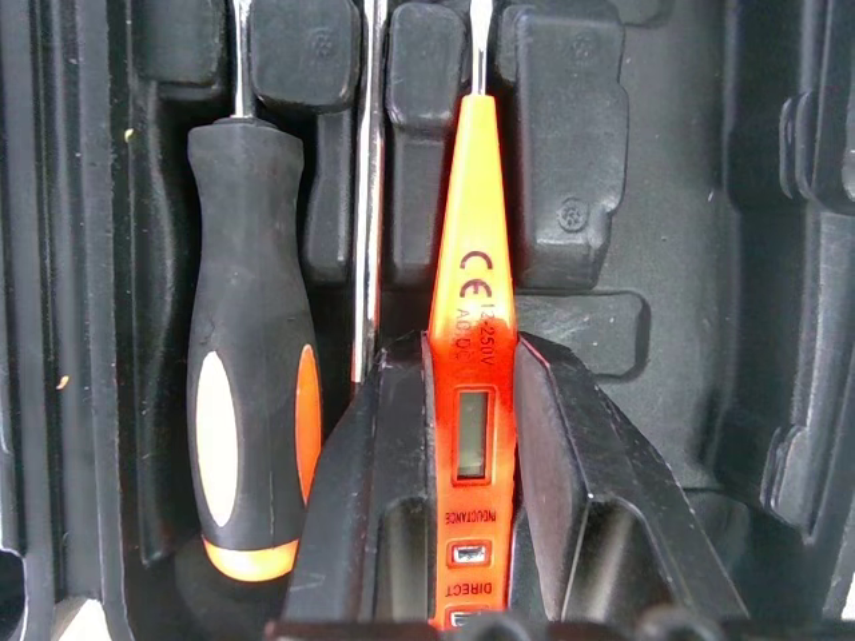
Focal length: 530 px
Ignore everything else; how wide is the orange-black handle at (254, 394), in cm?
2.0 centimetres

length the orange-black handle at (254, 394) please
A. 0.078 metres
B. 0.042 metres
A

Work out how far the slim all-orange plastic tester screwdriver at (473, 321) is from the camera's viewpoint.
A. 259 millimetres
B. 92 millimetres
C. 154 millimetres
B

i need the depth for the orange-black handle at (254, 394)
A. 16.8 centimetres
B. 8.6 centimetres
B

